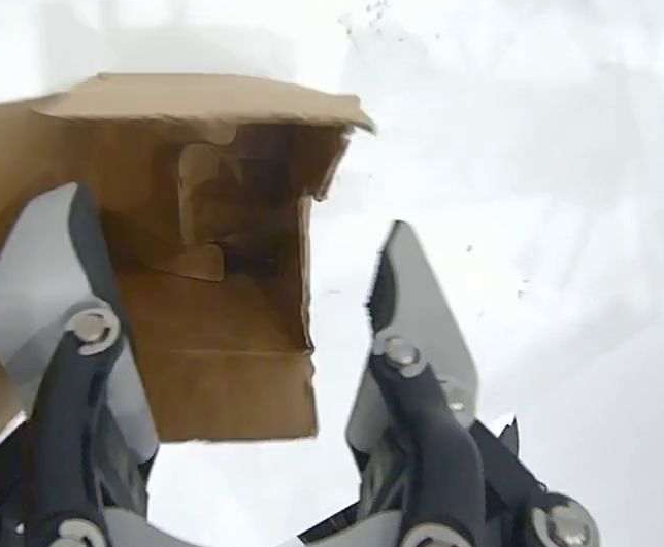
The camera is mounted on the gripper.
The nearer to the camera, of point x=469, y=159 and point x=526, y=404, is point x=469, y=159.
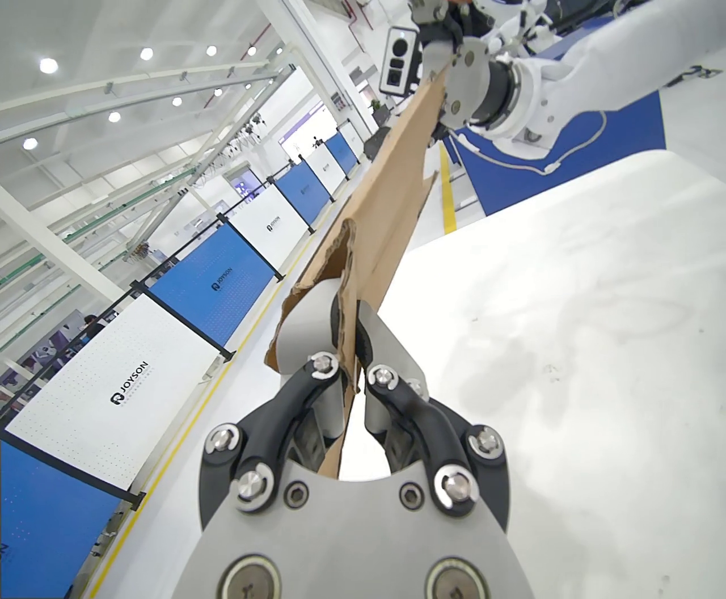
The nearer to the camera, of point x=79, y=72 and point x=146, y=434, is point x=146, y=434.
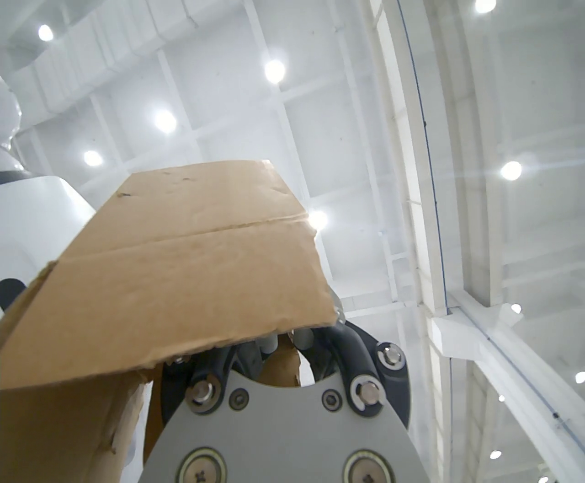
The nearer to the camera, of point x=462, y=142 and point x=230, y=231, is point x=230, y=231.
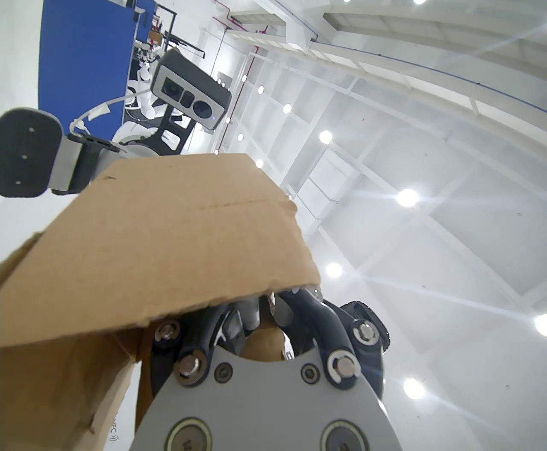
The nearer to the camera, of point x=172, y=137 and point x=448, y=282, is point x=172, y=137.
